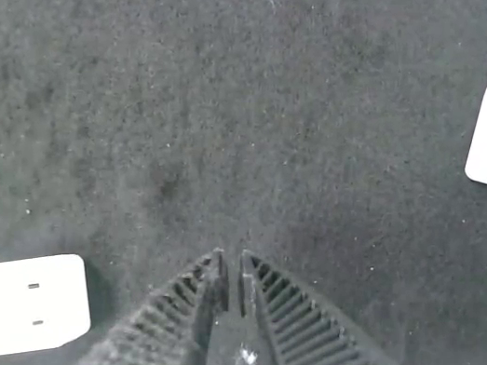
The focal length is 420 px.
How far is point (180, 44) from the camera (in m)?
0.16
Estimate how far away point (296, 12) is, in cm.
16.0
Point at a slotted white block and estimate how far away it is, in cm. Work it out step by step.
Location: (30, 302)
Edge pixels: (22, 259), (33, 350)
Span in pixels = √((33 - 22)² + (350 - 259)²) = 92 px
Real span ≈ 3.2 cm
Distance from the camera = focal length · real span / span in pixels = 420 · 3.2 / 92 = 14.6 cm
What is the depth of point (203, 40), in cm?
16.1
